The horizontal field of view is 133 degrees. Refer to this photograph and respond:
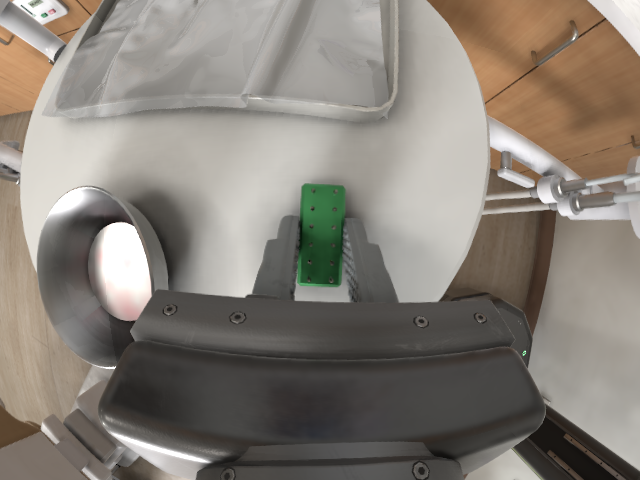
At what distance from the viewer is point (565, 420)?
40.1 cm

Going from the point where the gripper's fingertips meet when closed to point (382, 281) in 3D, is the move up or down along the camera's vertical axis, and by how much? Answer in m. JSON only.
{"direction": "down", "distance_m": 0.022}

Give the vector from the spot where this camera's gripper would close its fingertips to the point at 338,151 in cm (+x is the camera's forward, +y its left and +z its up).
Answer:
(1.3, -1.2, 5.4)

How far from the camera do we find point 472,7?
0.255 m

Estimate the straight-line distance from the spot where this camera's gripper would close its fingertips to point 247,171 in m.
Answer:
0.065

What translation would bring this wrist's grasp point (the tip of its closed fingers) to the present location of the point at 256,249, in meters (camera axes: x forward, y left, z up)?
(0.013, 0.042, -0.011)

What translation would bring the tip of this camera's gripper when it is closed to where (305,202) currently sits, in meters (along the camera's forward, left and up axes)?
(-0.008, 0.009, 0.016)

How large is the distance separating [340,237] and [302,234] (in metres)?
0.022

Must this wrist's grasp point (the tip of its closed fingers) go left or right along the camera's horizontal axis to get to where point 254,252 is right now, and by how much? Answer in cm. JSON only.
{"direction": "left", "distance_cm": 4.4}

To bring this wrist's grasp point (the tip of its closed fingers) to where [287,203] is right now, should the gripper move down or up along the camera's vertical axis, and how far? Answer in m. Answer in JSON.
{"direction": "up", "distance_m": 0.019}

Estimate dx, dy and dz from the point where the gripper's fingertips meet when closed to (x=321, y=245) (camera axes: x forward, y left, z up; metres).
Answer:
(-0.007, 0.000, -0.008)

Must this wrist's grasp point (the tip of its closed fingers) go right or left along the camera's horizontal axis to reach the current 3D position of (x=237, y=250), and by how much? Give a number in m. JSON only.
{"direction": "left", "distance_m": 0.055}

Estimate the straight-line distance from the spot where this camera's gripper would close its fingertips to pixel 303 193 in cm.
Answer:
2.5

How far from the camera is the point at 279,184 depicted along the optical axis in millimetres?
176

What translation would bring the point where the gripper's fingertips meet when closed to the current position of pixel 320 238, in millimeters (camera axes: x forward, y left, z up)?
(-7, 1, -4)

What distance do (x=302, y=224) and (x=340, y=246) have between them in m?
0.025

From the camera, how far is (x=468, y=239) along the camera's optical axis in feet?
0.598

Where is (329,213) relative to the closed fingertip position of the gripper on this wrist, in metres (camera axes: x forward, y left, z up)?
(-0.007, -0.005, 0.010)

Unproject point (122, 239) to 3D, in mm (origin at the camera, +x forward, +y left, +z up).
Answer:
(169, 148, 0)

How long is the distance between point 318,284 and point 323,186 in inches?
2.23
